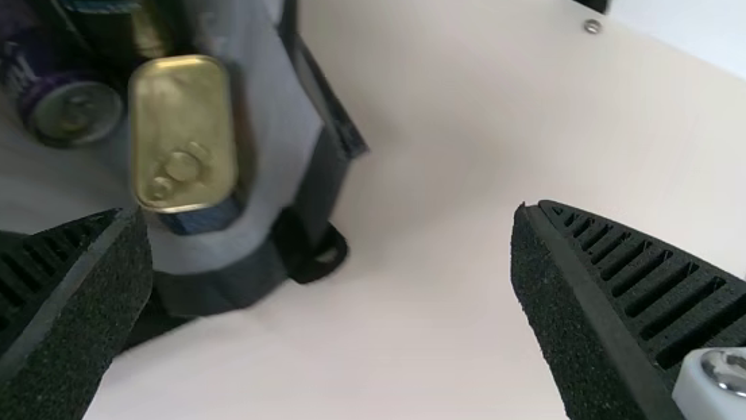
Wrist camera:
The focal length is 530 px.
1. Find the true width of the gold tin located at (184,147). Use centimeters.
Best guess: 5.5 cm.
2. Looking at this photo, what's the depth of the can located at (66,104) in centimeters?
Estimated at 30.1 cm.
